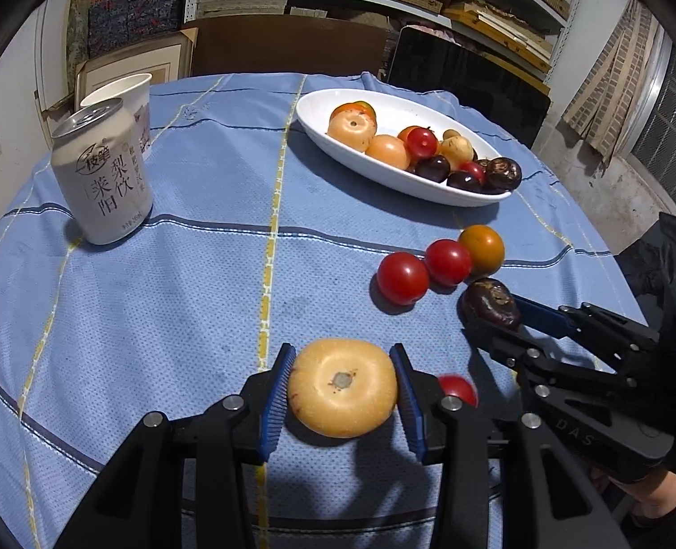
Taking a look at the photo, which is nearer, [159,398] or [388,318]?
[159,398]

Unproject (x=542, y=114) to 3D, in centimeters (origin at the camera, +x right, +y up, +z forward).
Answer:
(119.7, 96.1, 107.5)

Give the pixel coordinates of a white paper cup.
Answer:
(122, 94)

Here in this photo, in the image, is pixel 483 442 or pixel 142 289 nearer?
pixel 483 442

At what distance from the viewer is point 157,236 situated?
0.156m

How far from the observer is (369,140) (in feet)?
0.687

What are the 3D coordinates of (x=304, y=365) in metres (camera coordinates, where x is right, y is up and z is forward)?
(-0.012, -0.034, 0.097)

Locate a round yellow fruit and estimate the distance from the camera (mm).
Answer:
[342,387], 92 mm

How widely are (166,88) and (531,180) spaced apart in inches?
26.00

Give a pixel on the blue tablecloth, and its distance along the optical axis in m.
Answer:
(189, 302), 0.134 m

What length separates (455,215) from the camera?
235 mm

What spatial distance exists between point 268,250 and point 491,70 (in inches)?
57.26

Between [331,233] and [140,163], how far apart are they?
14.4cm

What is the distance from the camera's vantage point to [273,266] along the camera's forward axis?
6.31 inches

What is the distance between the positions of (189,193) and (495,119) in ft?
5.061

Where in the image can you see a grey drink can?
(102, 177)

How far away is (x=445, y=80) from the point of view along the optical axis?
96.5 centimetres

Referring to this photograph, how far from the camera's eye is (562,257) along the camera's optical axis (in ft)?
0.735

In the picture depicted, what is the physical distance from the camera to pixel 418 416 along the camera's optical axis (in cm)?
7.3

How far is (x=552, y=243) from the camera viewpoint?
0.811ft

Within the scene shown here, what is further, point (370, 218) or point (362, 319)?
point (370, 218)
